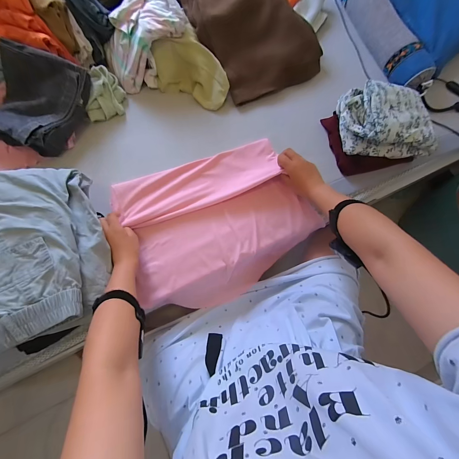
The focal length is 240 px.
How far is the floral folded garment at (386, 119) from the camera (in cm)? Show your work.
Edges: (338, 122), (432, 122)
Physical span ≈ 21.7 cm
Span in pixels = 432 - 338 = 94 px
Depth = focal length * physical span / span in pixels = 240 * 21.7 / 94 = 55.4 cm
